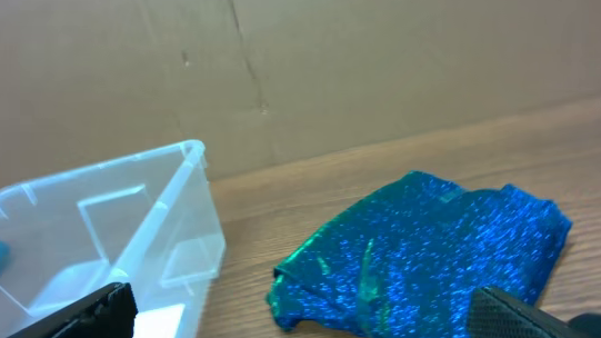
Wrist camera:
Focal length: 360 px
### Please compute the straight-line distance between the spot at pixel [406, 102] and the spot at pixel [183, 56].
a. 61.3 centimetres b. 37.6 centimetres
b

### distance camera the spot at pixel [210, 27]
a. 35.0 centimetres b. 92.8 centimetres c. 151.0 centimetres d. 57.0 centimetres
d

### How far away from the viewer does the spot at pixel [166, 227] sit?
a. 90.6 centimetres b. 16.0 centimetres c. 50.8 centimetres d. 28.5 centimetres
d

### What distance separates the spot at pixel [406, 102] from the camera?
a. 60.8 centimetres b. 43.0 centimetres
a

